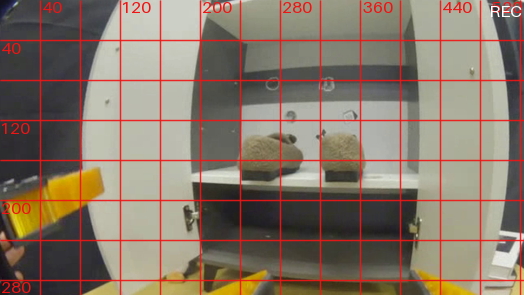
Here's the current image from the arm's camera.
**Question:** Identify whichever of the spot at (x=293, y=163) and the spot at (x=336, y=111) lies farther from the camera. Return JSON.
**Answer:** {"answer": "spot at (x=336, y=111)"}

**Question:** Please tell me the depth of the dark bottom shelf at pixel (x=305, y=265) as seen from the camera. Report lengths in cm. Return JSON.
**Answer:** {"answer_cm": 44.0}

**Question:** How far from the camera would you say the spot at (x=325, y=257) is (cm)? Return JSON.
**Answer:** {"answer_cm": 47.0}

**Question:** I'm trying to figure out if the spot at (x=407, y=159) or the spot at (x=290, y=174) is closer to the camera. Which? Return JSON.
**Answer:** {"answer": "spot at (x=290, y=174)"}

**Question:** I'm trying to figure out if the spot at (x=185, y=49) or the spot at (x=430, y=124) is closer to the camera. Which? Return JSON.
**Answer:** {"answer": "spot at (x=430, y=124)"}

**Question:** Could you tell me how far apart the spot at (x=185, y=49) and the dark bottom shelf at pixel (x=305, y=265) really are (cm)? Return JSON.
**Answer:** {"answer_cm": 55.9}

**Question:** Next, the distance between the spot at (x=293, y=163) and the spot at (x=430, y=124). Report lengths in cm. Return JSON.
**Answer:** {"answer_cm": 28.3}

